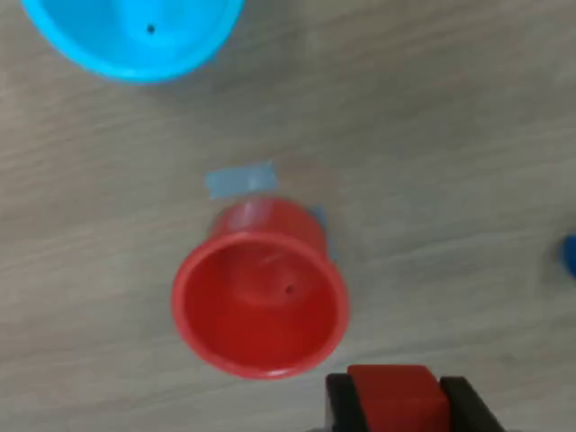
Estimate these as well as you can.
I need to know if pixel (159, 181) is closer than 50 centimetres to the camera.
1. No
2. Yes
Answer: 2
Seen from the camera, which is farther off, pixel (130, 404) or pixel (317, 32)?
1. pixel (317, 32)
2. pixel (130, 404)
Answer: 2
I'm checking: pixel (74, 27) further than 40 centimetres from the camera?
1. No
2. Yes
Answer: 1
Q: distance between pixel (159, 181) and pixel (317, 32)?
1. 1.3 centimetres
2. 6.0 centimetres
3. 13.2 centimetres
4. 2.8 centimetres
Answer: 3
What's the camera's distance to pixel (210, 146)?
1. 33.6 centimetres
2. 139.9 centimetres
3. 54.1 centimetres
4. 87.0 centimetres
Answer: 1
